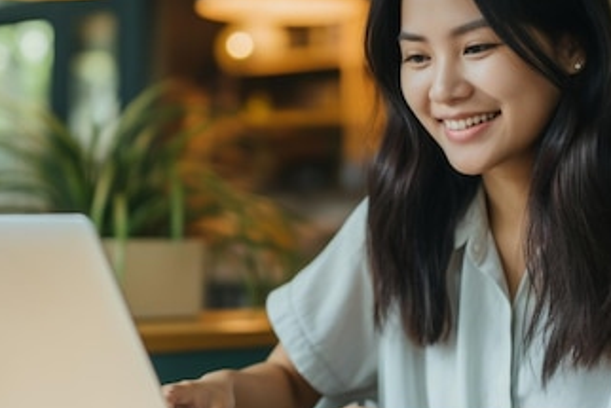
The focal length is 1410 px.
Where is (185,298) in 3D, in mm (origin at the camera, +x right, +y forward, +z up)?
(-239, 2790, -188)

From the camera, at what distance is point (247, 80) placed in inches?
404

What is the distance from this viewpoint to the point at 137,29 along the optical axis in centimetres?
598

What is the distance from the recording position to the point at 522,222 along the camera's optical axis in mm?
1530

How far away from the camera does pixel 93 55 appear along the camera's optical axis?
6.12 m

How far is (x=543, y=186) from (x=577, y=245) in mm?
93

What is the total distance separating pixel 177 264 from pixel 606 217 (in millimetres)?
1454

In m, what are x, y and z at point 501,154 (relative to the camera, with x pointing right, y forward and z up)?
(0.21, 1.51, 0.05)

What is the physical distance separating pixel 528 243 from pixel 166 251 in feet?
4.45

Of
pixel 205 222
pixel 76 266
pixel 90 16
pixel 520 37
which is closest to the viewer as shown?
pixel 76 266

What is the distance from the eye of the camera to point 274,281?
10.2 ft

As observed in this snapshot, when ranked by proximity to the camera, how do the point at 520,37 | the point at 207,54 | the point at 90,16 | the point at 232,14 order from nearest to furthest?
1. the point at 520,37
2. the point at 232,14
3. the point at 90,16
4. the point at 207,54

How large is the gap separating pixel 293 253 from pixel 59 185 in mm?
499

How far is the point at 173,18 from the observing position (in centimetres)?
928

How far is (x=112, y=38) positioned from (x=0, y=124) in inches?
27.4

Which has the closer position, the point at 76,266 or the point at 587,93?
the point at 76,266

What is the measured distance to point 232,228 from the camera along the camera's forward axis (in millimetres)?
3192

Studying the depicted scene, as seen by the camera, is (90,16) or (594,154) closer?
(594,154)

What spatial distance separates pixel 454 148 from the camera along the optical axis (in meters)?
1.51

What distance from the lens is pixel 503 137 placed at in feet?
4.93

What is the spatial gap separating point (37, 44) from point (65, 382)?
5.10 metres

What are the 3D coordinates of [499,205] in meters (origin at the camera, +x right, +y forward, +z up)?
(0.22, 1.63, 0.00)

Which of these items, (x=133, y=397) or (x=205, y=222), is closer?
(x=133, y=397)
